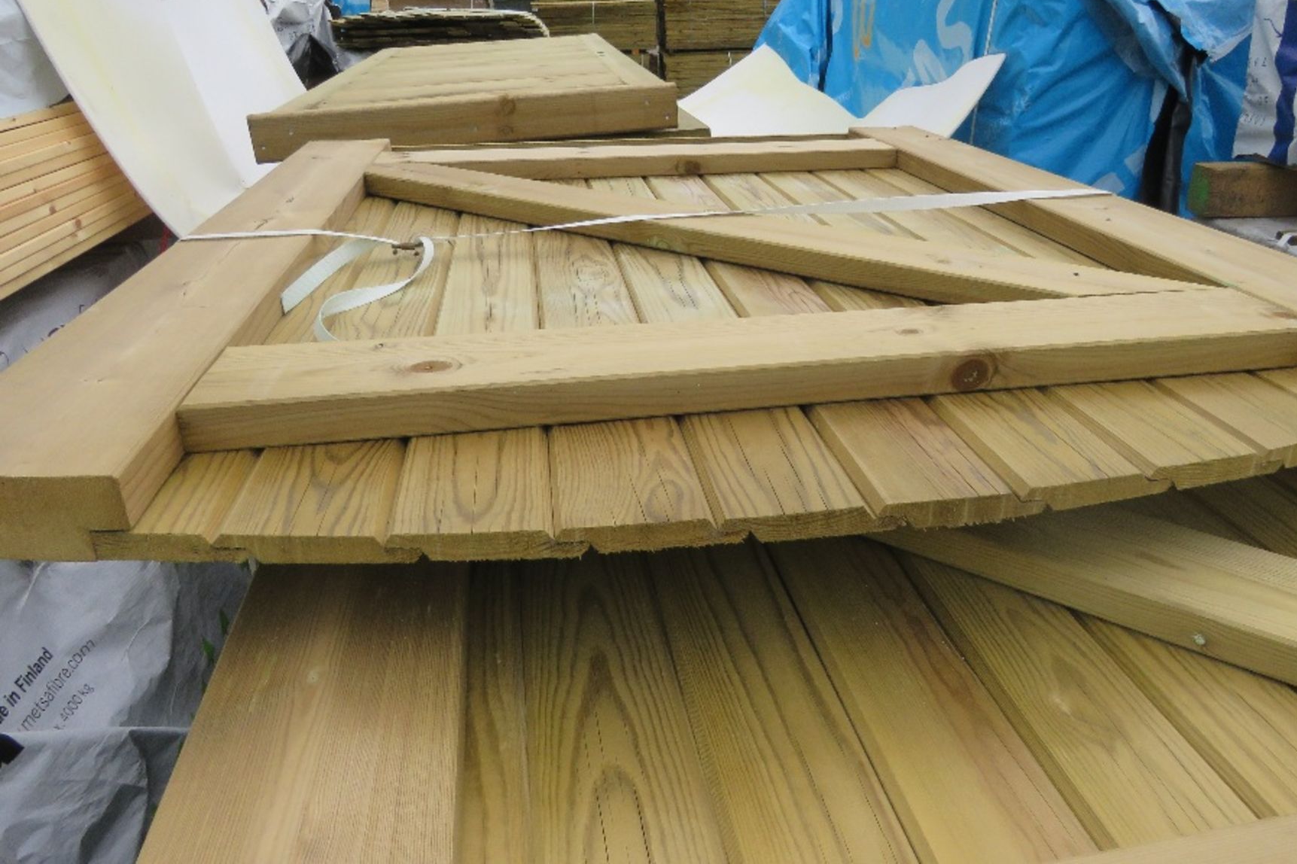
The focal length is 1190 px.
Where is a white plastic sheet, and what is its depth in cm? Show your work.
Position in the image: (817, 111)
Opposite edges: (678, 103), (981, 97)
Apparent size = sqrt((981 - 678)^2 + (103 - 97)^2) = 303 px
Real size ≈ 82.1 cm
Depth = focal length * real size / apparent size = 1190 * 82.1 / 303 = 322.4 cm
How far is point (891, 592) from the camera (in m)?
1.11
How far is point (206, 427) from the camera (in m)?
1.01
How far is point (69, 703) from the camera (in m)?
1.49
